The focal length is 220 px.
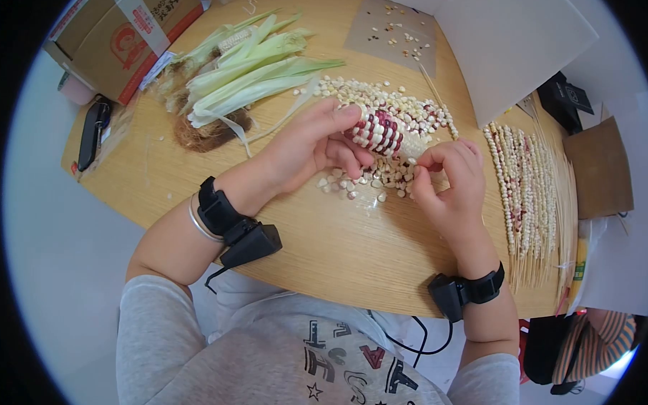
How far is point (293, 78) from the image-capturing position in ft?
0.923

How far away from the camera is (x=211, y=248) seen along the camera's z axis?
8.49 inches

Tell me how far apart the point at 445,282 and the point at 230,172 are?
0.268m

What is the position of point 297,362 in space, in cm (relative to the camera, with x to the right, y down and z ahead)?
(-2.8, 15.0, 16.6)

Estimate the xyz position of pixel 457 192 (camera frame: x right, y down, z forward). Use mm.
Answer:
(121, -10, 174)

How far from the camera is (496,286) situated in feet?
0.632

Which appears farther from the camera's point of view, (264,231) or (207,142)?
(207,142)

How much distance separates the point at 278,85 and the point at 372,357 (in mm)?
373

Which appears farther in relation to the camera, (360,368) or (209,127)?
(209,127)

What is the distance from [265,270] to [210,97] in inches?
8.96

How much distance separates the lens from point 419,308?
0.253 metres

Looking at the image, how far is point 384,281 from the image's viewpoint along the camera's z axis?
0.257m

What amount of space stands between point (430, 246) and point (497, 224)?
0.458 ft

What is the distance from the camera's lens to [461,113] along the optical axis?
0.972 ft

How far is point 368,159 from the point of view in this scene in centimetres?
22.7

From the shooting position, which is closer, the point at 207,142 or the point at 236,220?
the point at 236,220

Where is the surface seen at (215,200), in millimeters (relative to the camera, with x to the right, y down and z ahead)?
(-106, -2, 196)

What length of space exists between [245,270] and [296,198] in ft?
0.361

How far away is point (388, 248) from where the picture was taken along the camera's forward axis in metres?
0.262

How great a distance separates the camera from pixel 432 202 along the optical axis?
0.638 feet

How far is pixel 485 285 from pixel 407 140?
0.194 m
